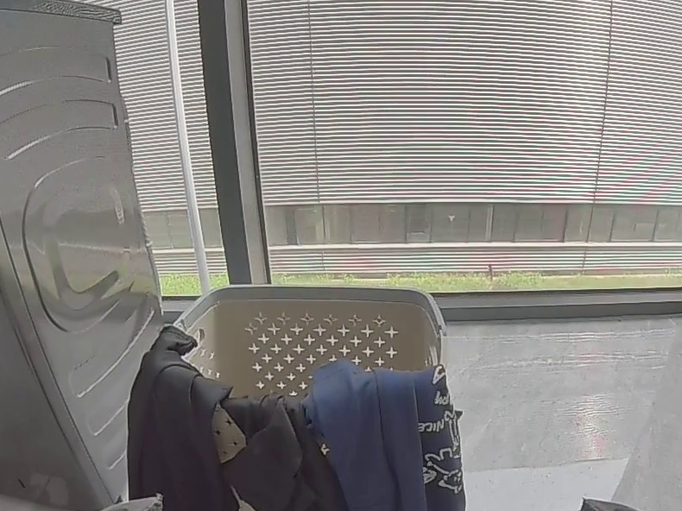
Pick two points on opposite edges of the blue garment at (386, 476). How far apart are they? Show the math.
Actual size ≈ 14.2 cm
Endpoints: (341, 489), (460, 457)
Size in pixels = sqrt((460 - 341)^2 + (489 - 457)^2) = 123 px
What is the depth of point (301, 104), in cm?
113.6
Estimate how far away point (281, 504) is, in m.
0.497
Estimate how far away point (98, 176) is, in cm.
68.0
